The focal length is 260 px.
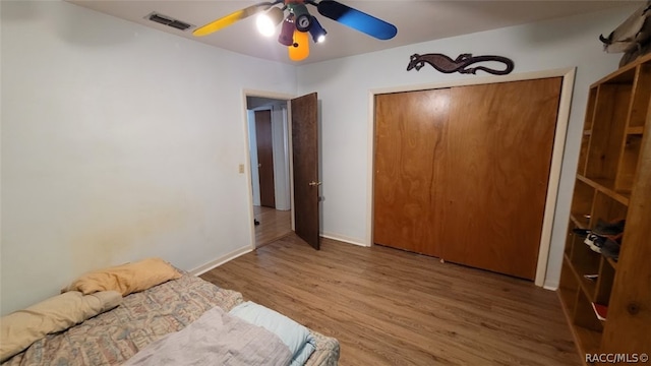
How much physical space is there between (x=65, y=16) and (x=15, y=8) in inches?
9.2

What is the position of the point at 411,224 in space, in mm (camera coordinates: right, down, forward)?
(1009, 484, 3084)

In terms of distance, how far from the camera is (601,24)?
1.96m

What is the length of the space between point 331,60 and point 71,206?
9.34ft

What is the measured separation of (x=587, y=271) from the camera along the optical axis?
1.87m

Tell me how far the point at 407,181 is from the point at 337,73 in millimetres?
1550

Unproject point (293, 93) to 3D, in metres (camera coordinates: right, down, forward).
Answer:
(-0.43, -1.21, 3.52)

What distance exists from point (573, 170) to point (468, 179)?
0.78 m

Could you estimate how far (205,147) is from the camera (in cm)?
266

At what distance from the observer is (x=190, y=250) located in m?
2.63

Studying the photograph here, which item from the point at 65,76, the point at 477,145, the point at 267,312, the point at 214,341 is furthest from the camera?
the point at 477,145

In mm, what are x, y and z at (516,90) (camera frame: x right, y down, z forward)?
(1686, -814, 2322)

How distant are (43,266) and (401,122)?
3231 millimetres

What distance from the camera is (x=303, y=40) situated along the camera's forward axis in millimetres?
1522

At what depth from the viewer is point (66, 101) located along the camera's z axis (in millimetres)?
1776

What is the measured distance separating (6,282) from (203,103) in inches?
73.7

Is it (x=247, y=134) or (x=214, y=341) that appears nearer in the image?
(x=214, y=341)

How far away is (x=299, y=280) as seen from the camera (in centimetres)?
262

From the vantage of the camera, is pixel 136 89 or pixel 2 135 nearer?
pixel 2 135

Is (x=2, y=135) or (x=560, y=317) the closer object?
(x=2, y=135)

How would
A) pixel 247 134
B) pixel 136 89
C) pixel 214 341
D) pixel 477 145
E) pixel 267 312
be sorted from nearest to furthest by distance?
pixel 214 341 < pixel 267 312 < pixel 136 89 < pixel 477 145 < pixel 247 134

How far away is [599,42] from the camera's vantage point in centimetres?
198

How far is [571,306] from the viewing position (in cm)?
205
